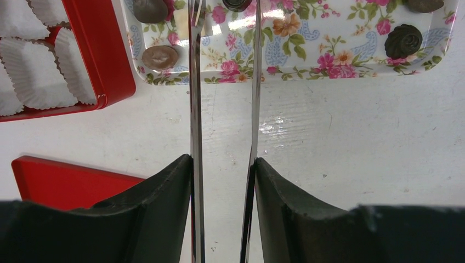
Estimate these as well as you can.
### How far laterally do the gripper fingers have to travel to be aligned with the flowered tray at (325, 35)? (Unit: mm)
Right 94 millimetres

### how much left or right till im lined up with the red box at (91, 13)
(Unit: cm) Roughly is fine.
Left 12 centimetres

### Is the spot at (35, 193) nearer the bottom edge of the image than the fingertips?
Yes

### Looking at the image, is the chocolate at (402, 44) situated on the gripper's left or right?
Right

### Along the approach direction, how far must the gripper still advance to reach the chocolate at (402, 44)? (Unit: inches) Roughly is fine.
Approx. 4 inches

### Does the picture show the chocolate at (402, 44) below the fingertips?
No

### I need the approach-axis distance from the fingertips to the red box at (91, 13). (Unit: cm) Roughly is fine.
Approx. 14 centimetres

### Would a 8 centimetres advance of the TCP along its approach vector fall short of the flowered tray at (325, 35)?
Yes

